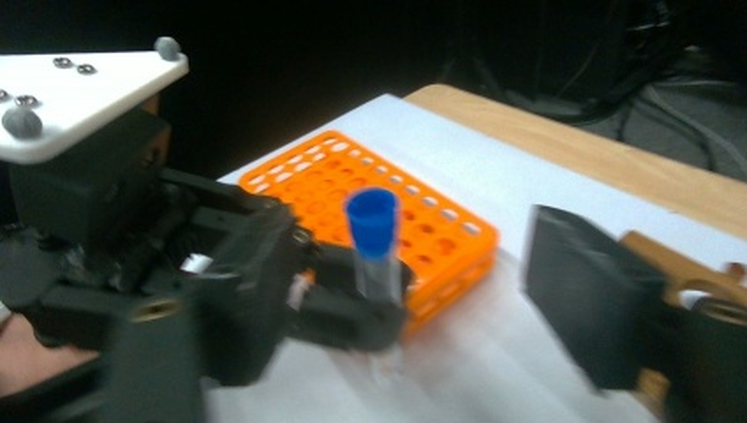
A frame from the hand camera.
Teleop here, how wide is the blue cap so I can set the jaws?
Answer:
1.3cm
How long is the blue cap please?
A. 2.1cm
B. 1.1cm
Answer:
A
